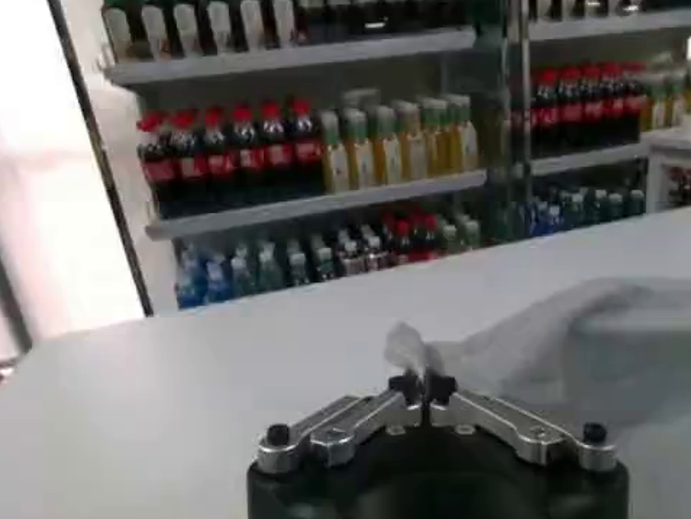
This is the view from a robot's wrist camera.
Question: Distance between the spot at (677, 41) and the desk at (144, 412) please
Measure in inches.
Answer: 82.7 inches

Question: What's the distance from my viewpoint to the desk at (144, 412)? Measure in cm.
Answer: 33.2 centimetres

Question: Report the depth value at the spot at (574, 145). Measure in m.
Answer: 1.351 metres

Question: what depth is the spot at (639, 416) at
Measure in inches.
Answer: 9.7 inches

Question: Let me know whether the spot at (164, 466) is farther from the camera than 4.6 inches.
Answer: yes

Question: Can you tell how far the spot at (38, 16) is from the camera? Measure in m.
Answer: 1.593 metres

